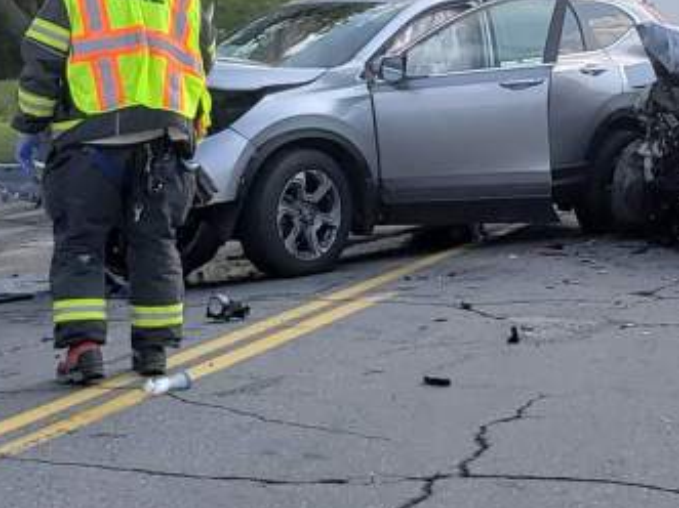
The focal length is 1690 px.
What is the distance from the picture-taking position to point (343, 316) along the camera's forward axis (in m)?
8.53

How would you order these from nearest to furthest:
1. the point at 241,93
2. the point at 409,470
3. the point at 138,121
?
the point at 409,470, the point at 138,121, the point at 241,93

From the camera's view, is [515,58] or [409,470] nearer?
[409,470]

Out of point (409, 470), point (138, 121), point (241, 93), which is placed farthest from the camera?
point (241, 93)

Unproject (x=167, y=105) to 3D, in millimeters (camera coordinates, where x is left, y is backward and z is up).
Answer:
(692, -6905, 601)

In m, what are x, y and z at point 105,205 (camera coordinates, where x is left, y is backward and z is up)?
(0.94, -6.99, 0.20)

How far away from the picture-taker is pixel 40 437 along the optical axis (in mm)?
6225

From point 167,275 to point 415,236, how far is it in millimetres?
4931

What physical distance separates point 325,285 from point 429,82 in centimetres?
164

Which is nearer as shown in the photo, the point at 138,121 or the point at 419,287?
the point at 138,121

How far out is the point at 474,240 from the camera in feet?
37.7

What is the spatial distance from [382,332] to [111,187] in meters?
1.70

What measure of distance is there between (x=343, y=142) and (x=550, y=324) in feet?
7.20

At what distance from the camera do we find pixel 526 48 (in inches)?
430

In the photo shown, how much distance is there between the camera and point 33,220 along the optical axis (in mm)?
15566

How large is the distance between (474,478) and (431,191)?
4949 millimetres

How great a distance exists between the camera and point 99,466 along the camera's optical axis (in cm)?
581

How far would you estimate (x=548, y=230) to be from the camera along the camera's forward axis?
11.9m

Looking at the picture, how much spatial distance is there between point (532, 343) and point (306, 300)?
163 cm

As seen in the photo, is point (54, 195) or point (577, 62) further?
point (577, 62)

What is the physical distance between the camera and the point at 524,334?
8041 mm

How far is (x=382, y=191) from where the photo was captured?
1026 centimetres

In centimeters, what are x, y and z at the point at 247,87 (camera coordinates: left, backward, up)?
(53, -983, 97)
